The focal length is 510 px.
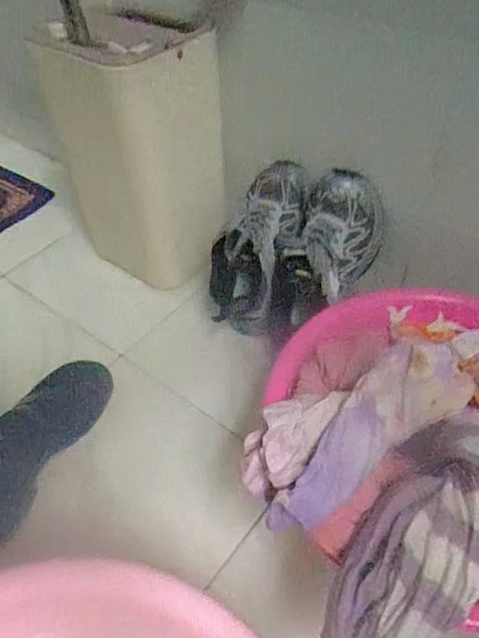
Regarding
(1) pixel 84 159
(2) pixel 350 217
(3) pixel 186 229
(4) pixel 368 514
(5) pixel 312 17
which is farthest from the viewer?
(3) pixel 186 229

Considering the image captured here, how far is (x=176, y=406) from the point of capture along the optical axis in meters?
0.692

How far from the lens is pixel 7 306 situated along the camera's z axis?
839 millimetres

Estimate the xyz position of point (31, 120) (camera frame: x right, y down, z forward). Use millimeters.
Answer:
(-416, -396, 1022)

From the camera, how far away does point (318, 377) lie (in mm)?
539

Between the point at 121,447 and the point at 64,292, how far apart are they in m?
0.315

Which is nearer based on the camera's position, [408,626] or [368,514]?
[408,626]

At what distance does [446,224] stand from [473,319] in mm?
156

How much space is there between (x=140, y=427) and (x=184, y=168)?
25.94 inches

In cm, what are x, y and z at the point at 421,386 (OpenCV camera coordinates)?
(16.1, 6.0, 45.4)

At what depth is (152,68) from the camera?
0.679 m

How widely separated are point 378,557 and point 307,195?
0.461 m

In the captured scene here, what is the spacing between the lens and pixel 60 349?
81.8 centimetres

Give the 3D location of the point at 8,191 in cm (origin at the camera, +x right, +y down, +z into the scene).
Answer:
(-47.0, -25.9, 104.4)

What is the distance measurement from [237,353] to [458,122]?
16.22 inches

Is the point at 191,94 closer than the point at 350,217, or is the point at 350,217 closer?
the point at 350,217

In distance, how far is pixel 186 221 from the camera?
1412 millimetres

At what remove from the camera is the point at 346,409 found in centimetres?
43.2

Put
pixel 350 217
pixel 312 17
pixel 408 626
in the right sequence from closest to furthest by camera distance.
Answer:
pixel 408 626 → pixel 350 217 → pixel 312 17

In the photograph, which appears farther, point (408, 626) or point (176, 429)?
point (176, 429)

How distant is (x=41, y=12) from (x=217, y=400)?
1.683ft

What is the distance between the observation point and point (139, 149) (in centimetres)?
104.6

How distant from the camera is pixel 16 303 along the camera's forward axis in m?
0.835
